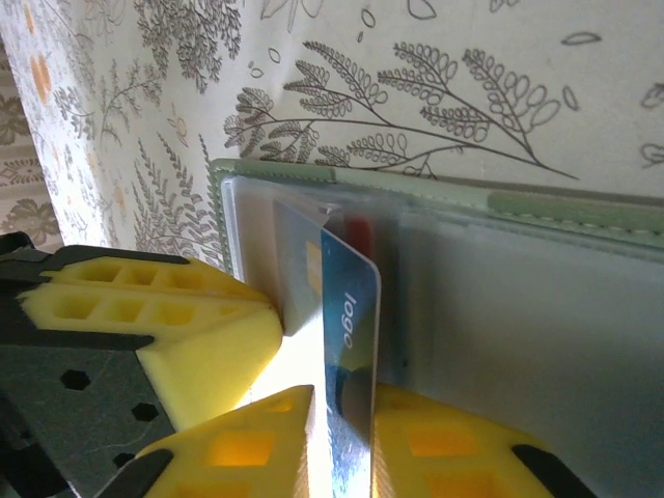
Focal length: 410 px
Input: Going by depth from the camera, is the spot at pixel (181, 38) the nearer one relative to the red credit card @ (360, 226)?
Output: No
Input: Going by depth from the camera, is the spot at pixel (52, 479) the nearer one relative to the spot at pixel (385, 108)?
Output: No
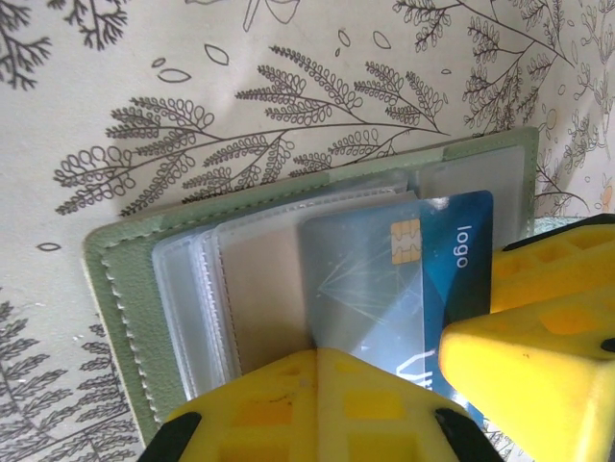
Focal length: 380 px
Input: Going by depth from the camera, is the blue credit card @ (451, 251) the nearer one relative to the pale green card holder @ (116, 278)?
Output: No
